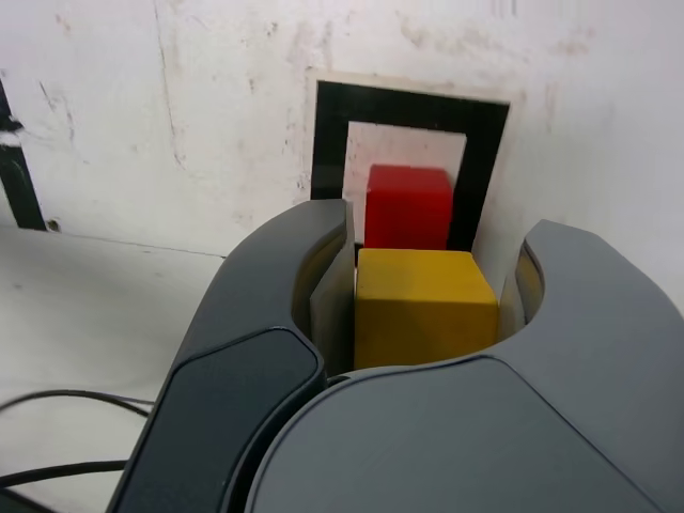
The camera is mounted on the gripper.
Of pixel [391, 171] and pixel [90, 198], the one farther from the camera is pixel [90, 198].
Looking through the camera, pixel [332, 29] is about 195 mm away.
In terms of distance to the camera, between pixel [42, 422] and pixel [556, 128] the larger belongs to pixel [42, 422].
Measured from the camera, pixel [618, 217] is 226 mm away.
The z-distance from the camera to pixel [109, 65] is 213 mm.
